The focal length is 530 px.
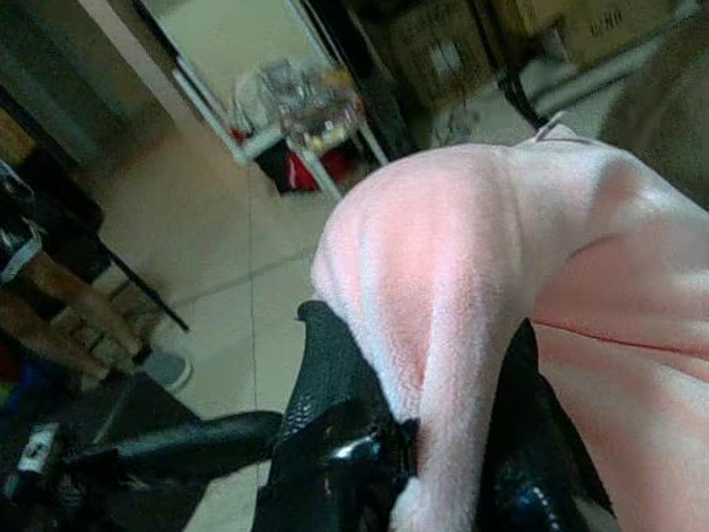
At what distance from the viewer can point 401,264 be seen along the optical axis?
0.067m

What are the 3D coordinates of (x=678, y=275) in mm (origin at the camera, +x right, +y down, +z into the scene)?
(76, 2, 123)

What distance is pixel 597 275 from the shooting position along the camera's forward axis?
0.385ft

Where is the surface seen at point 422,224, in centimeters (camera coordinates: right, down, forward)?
(0.9, -0.5, 6.9)

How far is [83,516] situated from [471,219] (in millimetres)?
226

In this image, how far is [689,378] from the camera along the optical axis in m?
0.108

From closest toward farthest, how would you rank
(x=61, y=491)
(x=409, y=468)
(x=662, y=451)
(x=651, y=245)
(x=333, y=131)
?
(x=409, y=468) < (x=662, y=451) < (x=651, y=245) < (x=61, y=491) < (x=333, y=131)

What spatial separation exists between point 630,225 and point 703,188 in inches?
18.21

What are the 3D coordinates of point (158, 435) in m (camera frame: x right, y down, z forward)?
(-0.082, 0.071, 0.230)

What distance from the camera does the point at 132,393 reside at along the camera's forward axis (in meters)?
1.222

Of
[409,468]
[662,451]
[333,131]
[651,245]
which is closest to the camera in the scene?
[409,468]

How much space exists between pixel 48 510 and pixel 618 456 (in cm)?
21.2

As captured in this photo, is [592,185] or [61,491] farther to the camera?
[61,491]

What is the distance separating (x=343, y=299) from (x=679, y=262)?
96 mm

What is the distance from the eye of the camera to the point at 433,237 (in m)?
0.067

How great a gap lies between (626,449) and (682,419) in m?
0.013

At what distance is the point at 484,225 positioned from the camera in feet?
0.216

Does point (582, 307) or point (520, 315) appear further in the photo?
point (582, 307)

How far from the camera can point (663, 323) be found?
0.116 metres

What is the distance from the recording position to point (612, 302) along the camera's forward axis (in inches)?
4.62

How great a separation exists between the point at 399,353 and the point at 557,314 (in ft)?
0.224

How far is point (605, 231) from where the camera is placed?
119 mm

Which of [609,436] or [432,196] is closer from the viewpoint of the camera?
[432,196]
